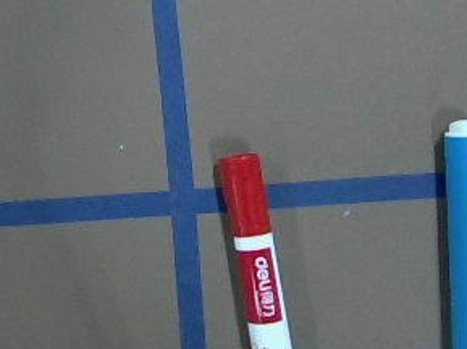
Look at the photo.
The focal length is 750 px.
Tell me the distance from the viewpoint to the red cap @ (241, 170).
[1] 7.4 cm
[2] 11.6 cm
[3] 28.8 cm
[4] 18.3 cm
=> [3] 28.8 cm
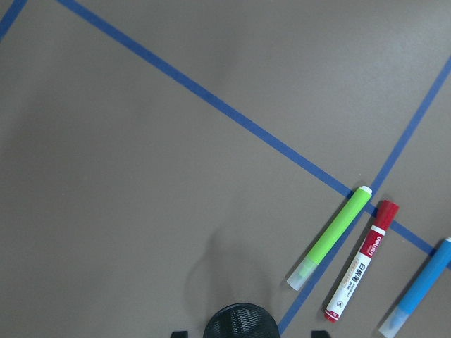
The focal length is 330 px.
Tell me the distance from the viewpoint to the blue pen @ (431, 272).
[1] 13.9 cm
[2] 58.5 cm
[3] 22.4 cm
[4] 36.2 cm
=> [4] 36.2 cm
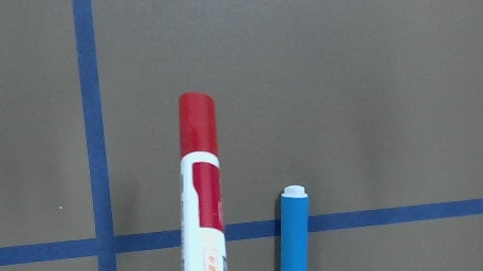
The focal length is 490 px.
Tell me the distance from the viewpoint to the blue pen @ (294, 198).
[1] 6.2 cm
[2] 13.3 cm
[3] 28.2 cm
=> [3] 28.2 cm
